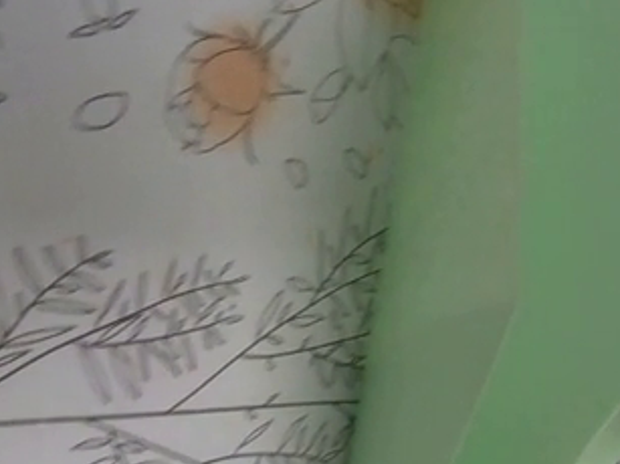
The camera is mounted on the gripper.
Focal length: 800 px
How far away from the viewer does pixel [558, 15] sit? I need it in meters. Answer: 0.129 meters
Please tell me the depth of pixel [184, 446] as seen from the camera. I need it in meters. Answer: 0.126 meters
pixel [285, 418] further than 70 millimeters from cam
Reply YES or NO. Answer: YES
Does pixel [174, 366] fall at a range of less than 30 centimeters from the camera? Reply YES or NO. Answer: YES
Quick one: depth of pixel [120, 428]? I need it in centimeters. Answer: 11.5 centimeters
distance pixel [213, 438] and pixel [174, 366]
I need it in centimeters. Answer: 1.8 centimeters
